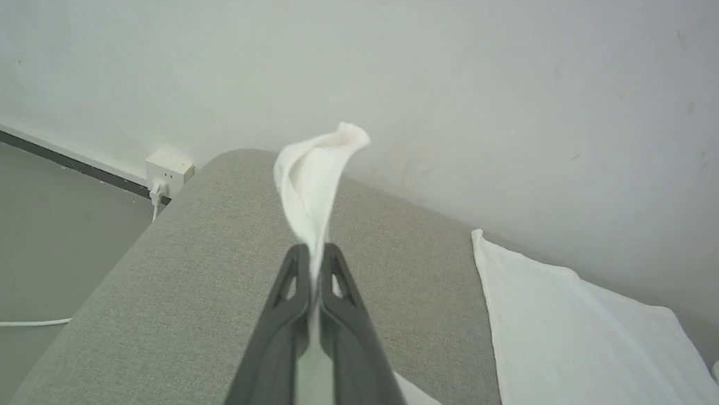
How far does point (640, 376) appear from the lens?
424mm

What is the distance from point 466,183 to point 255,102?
1.288 feet

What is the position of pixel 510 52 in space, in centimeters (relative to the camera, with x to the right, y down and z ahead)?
(20.1, -20.1, 47.9)

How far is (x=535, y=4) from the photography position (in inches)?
17.29

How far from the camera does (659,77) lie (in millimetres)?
471

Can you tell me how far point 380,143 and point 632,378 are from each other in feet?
1.486

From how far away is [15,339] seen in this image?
45.7cm

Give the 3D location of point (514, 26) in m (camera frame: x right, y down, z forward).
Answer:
(0.198, -0.227, 0.458)

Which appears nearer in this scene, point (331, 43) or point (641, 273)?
point (331, 43)

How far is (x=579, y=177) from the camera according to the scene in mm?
581

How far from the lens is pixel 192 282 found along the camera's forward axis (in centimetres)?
33.3

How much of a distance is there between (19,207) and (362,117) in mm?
709

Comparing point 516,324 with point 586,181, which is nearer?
point 516,324

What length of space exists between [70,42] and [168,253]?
496mm

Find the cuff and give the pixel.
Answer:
[314,172]

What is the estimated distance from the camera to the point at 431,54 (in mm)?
494

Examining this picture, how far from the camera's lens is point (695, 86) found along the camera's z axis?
47.0 cm

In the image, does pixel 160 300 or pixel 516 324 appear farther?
pixel 516 324
